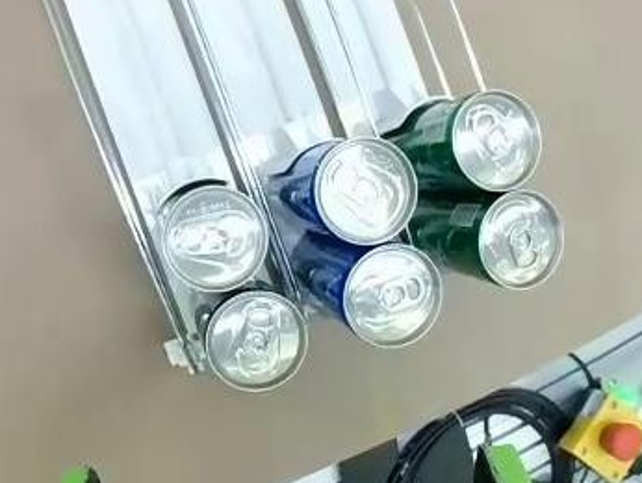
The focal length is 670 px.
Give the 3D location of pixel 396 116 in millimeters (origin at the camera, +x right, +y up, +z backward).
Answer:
(53, 87, -462)

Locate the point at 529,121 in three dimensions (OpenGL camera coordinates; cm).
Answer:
(11.0, 6.3, -33.9)

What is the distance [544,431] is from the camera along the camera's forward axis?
2.259 feet

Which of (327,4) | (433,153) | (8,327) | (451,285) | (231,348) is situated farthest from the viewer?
(451,285)

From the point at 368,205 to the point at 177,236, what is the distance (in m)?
0.092

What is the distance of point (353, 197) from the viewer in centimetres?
31.7

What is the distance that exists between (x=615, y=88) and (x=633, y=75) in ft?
0.085

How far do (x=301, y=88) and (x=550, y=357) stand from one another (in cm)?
28.7

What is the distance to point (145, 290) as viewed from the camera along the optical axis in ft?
1.433

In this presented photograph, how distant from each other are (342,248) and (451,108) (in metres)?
0.094

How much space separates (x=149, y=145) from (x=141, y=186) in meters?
0.027

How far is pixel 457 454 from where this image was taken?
2.135ft

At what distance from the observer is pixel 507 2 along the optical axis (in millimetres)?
485

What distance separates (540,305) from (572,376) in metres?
0.233

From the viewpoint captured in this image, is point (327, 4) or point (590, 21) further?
point (590, 21)

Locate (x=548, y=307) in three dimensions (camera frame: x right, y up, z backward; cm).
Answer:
(18.2, -5.0, -51.3)

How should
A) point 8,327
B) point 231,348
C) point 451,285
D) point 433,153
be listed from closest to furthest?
point 231,348 < point 433,153 < point 8,327 < point 451,285

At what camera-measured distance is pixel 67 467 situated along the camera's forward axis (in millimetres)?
431

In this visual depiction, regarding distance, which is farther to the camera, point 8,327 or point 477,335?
point 477,335

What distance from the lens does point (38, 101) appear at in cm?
40.8

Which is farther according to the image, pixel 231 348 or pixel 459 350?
pixel 459 350

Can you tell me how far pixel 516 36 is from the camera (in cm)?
48.8

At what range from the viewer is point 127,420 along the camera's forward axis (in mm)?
439
